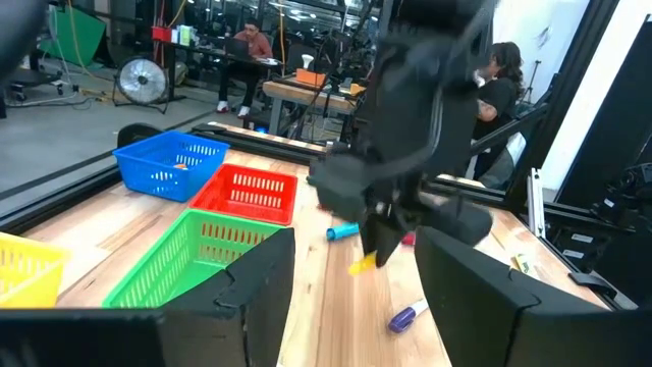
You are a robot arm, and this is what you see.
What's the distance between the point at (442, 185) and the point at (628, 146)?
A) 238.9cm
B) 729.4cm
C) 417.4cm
A) 238.9cm
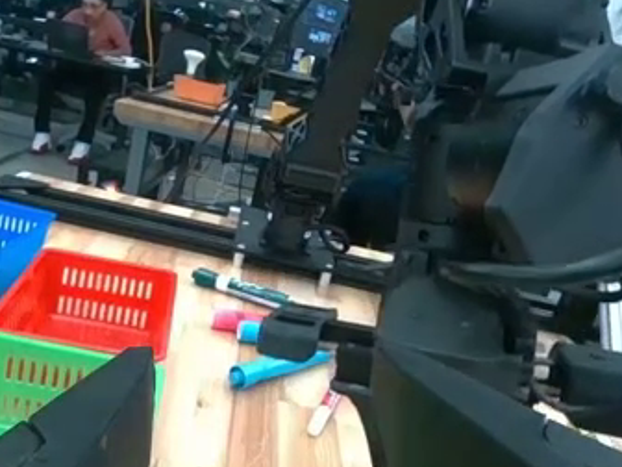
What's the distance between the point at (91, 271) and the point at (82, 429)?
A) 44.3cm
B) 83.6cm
A) 44.3cm
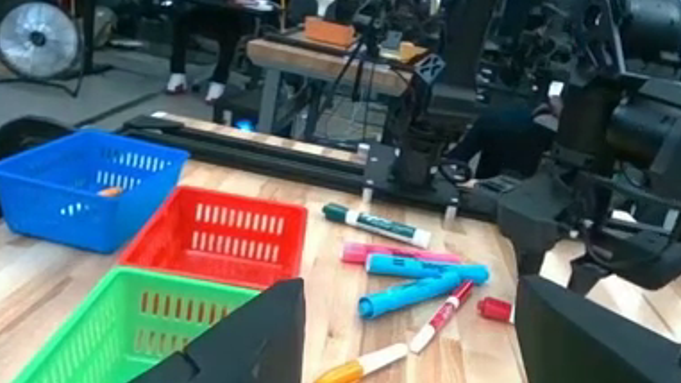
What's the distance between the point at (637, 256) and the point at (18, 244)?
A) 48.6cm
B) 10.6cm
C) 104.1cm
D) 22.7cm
A) 48.6cm
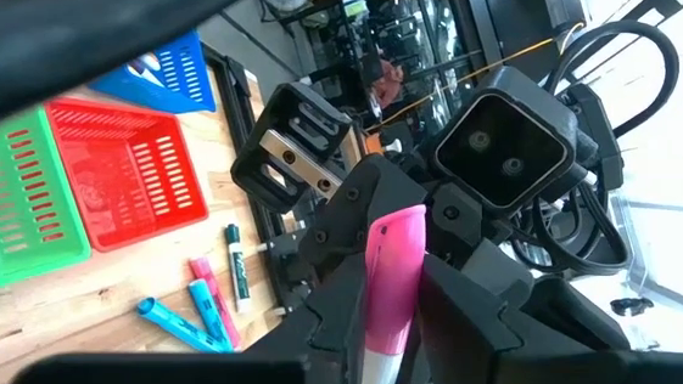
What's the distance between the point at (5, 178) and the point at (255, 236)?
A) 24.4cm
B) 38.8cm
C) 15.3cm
B) 38.8cm
